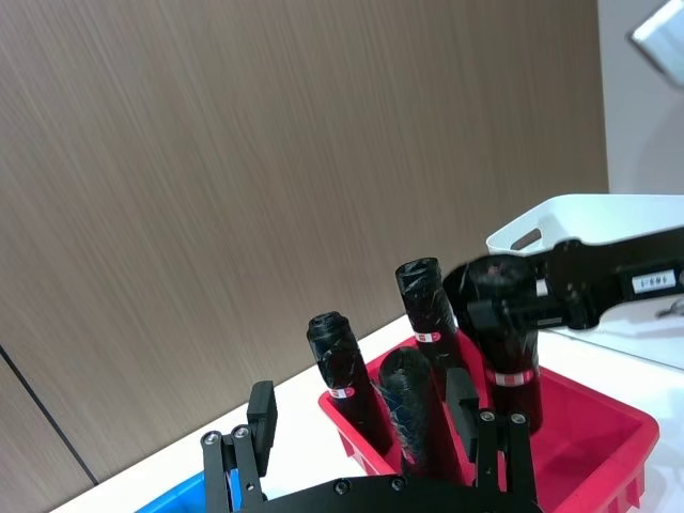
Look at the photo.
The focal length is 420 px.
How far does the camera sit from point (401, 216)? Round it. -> Approx. 65 centimetres
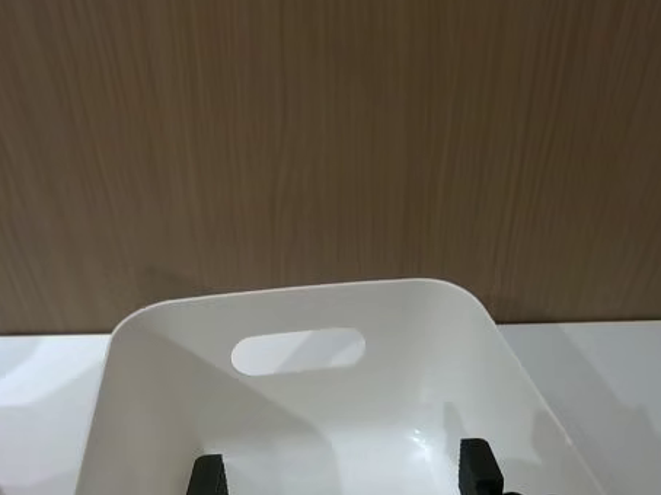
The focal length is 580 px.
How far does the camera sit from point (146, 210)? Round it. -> Approx. 41 centimetres
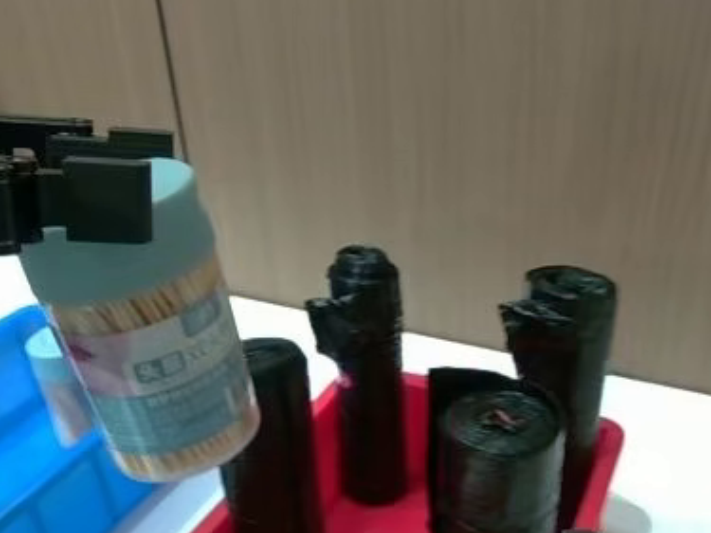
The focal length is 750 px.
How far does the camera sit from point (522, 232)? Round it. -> Approx. 58 centimetres
